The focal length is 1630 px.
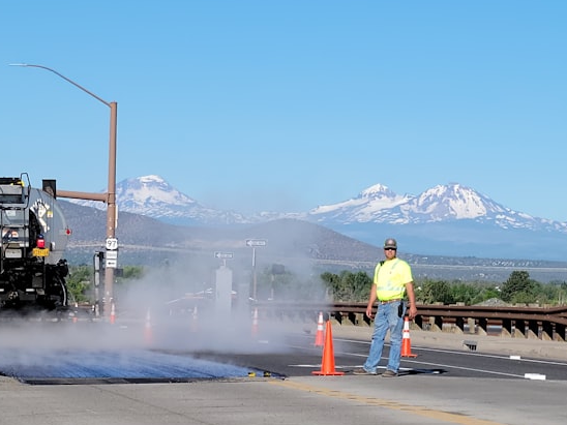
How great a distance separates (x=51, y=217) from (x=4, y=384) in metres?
15.7

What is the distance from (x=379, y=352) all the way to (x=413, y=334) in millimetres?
20414

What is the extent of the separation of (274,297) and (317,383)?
2206 inches

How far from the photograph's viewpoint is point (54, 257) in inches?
1469

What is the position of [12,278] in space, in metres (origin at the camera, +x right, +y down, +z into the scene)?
(-6.10, 1.49, 36.64)

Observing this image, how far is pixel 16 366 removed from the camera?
26.0 meters

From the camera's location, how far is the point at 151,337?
127 feet

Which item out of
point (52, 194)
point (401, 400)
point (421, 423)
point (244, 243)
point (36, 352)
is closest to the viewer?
point (421, 423)

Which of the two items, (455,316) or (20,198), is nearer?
(20,198)

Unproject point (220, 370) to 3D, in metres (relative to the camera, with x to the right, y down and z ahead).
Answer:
(-0.97, 2.45, 25.21)

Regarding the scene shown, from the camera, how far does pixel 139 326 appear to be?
47.6m

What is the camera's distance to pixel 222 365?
87.4 ft

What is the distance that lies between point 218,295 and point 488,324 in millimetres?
13318

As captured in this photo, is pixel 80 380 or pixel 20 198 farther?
pixel 20 198

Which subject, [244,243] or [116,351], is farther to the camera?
[244,243]

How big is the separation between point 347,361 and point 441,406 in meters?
11.6

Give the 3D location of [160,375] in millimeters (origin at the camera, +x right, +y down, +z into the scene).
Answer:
(-1782, 2377, 23652)

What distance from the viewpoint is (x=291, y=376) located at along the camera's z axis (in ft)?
78.5

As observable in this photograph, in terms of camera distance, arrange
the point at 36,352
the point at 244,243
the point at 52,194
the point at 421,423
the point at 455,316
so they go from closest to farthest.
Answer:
1. the point at 421,423
2. the point at 36,352
3. the point at 52,194
4. the point at 455,316
5. the point at 244,243

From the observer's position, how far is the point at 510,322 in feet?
141

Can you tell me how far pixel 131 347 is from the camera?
33957 mm

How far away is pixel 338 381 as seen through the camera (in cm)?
2289

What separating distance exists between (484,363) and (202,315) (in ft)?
85.8
